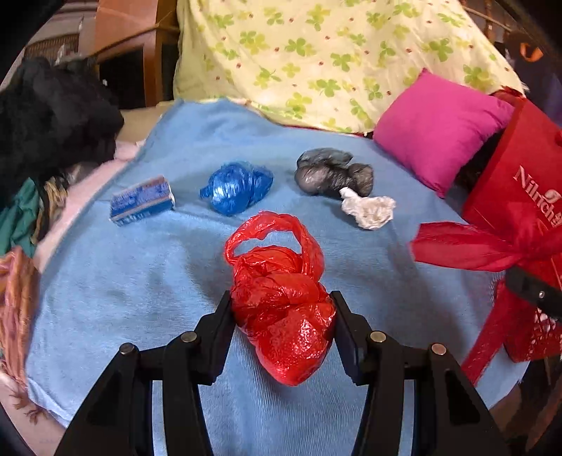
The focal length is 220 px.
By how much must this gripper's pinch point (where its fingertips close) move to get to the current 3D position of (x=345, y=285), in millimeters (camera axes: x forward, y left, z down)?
(79, -66, 11)

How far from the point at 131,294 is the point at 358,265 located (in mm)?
247

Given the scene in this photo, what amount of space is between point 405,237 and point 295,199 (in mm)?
170

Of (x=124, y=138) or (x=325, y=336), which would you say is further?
(x=124, y=138)

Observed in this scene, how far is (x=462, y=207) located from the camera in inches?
15.10

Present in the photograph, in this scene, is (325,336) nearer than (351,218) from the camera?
Yes

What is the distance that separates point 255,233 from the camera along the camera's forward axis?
14.7cm

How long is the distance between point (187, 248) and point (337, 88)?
845mm

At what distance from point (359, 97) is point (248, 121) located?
52.1 cm

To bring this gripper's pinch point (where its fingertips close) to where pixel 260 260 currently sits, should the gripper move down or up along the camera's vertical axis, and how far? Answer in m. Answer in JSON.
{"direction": "up", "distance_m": 0.025}

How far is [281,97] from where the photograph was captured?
2.168 feet

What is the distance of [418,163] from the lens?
1.392 ft

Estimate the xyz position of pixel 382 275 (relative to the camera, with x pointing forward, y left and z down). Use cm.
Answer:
(22.0, -11.4, 3.9)

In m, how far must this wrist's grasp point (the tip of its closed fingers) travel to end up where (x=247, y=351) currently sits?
0.060

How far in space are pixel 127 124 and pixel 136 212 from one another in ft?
1.710

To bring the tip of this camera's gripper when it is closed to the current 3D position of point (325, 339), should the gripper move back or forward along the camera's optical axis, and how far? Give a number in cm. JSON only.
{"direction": "back", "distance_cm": 4.2}

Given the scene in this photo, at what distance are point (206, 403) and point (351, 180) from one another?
315 millimetres

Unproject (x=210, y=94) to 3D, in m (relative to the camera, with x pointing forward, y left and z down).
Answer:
(0.745, 0.305, -0.640)

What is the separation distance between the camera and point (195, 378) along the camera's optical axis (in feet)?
0.196

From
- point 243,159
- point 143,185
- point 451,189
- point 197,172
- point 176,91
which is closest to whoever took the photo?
point 143,185

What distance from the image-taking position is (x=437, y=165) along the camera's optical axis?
15.02 inches

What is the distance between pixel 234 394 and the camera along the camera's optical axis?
0.128 metres

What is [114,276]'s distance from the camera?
0.624 feet

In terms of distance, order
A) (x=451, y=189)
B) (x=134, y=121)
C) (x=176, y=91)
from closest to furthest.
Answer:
(x=451, y=189) < (x=134, y=121) < (x=176, y=91)

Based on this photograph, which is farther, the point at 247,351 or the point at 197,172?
the point at 197,172

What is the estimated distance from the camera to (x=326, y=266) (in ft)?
0.746

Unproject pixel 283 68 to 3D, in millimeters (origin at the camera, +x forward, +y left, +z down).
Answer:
(663, -11, -695)
